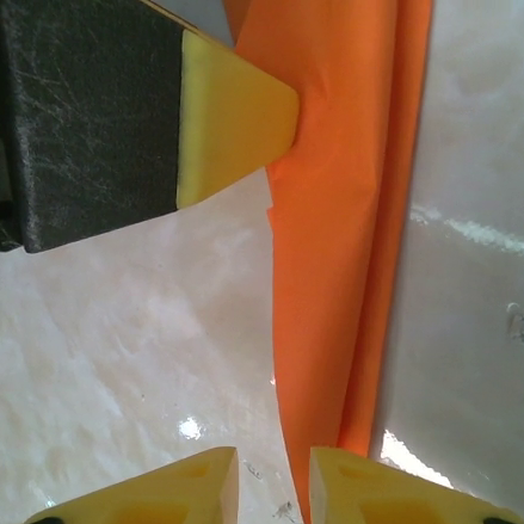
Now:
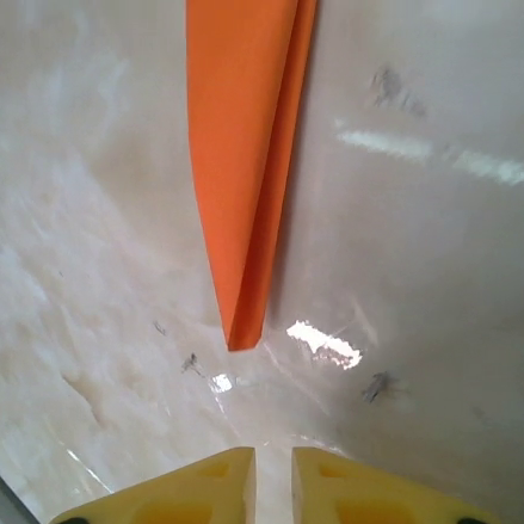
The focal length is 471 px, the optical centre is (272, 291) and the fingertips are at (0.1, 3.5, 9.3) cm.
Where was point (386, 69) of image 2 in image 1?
[522, 316]
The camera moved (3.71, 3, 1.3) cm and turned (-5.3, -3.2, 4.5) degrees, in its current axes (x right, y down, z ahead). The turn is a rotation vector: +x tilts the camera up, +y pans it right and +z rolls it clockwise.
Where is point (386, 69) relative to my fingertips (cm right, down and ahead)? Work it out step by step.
In image 1: (522, 316)
Lens distortion: small
With the camera's turn undone = (522, 316) rotated by (5.3, 3.2, -4.5) degrees = (557, 251)
Disparity in y = 251 - 69 = 182 px
Pixels from centre = 251 - 291 = -40 px
Depth = (focal length * move down - pixels from centre * move ahead) / disparity = (471 * 3 - (-40) * 1.3) / 182 = (1413 - (-52)) / 182 = 1465 / 182 = 8.0 cm
Right of the camera = (x - centre x) * depth / focal length = (386 - 272) * 8.0 / 471 = 1.9 cm
Down from the camera = (y - centre y) * depth / focal length = (69 - 291) * 8.0 / 471 = -3.8 cm
Offset = (right, down, depth) - fingertips = (1.9, -3.8, 8.0) - (0.1, 3.5, 9.3) = (1.8, -7.3, -1.3) cm
Is that point where the fingertips would close? no
